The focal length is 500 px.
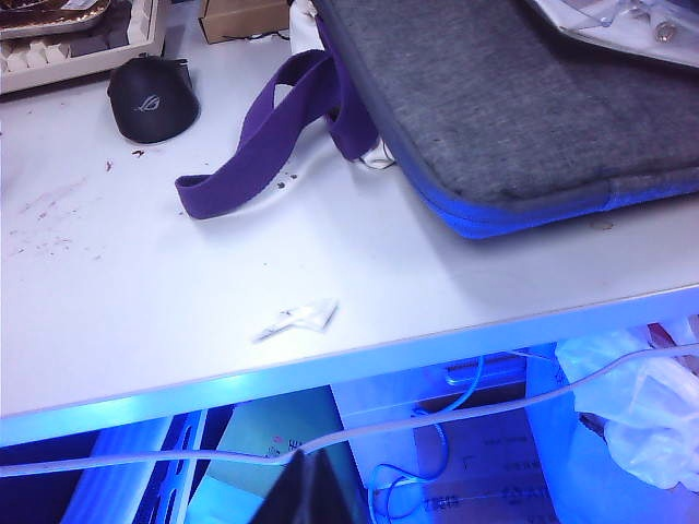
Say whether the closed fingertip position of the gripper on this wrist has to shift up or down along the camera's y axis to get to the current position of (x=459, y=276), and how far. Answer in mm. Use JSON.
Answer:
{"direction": "up", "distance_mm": 29}

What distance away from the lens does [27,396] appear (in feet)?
0.805

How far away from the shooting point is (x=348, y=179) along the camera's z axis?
333 mm

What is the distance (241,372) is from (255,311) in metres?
0.037

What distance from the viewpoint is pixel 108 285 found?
293 millimetres

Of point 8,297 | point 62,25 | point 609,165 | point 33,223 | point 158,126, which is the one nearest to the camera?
point 609,165

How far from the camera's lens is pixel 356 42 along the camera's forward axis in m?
0.300

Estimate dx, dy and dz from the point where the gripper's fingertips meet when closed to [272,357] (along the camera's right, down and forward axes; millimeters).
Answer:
(-31, 10, 145)

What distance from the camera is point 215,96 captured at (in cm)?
44.6

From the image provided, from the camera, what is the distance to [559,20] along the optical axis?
9.66 inches

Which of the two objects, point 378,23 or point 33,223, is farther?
point 33,223

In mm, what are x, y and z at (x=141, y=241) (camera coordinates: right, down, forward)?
(-136, -12, 317)

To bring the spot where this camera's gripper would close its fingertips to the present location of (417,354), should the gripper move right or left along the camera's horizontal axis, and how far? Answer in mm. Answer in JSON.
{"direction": "right", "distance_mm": 39}

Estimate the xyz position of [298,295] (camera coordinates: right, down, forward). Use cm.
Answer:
(-3.1, 1.9, 26.7)

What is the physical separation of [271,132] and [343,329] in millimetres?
140

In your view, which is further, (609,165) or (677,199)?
(677,199)

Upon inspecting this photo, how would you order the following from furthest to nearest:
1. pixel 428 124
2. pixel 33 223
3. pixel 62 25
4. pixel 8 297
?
pixel 62 25 > pixel 33 223 > pixel 8 297 > pixel 428 124

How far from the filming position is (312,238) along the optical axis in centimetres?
29.7

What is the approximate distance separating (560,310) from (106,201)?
1.004 ft

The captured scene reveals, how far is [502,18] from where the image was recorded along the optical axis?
29.6cm

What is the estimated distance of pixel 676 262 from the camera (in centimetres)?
24.6

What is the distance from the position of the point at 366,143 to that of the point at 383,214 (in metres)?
0.055

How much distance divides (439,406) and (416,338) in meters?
0.407

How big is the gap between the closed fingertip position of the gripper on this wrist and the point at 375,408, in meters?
0.534

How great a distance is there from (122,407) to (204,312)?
5.9 cm

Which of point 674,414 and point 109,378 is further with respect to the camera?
point 674,414

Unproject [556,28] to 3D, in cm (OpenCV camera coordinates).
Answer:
(9.9, -11.4, 24.6)
